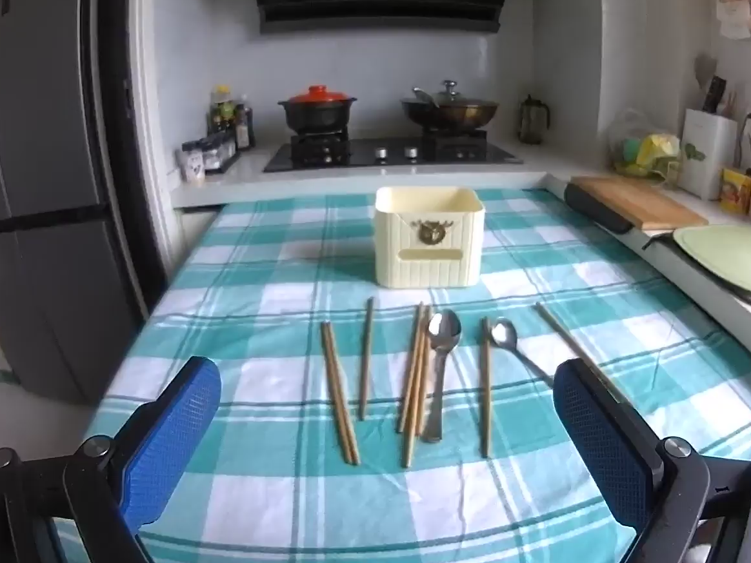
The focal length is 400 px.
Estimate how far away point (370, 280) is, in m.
0.64
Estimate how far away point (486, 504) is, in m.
0.28
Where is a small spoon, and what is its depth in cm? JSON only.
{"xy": [504, 334], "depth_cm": 48.9}
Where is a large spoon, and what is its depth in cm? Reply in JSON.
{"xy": [443, 328], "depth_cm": 49.6}
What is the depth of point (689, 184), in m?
0.92
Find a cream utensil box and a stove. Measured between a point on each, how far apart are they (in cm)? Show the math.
Cream utensil box: pixel (428, 232), depth ≈ 57.5 cm
Stove: pixel (328, 148), depth ≈ 119.9 cm
Offset in the image plane ≈ 37.1 cm
Depth offset = 119.9 - 57.5 = 62.4 cm
Straight-line distance = sqrt(offset in the image plane^2 + depth offset^2) = sqrt(37.1^2 + 62.4^2) = 72.6 cm
